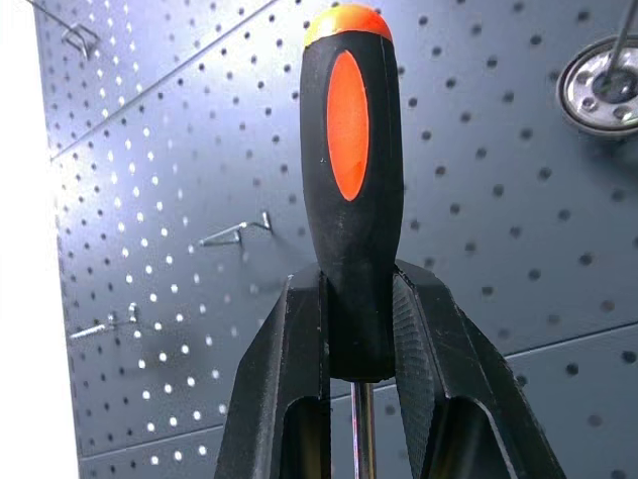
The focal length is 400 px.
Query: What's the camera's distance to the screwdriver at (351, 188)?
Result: It's 0.087 m away.
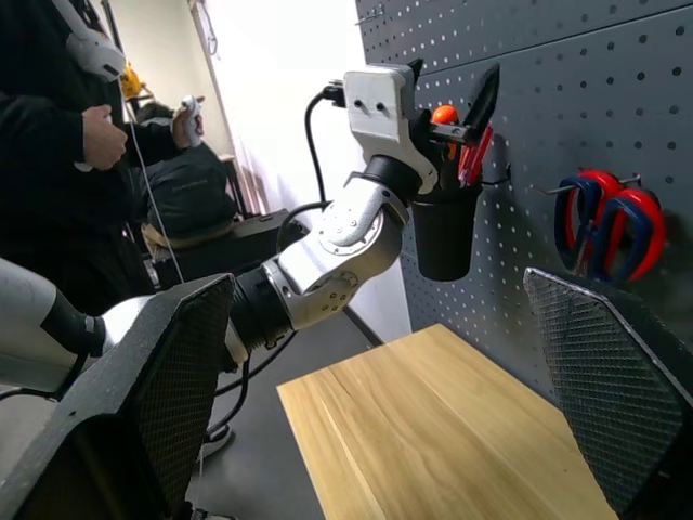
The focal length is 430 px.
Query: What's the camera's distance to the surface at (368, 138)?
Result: It's 0.327 m away.
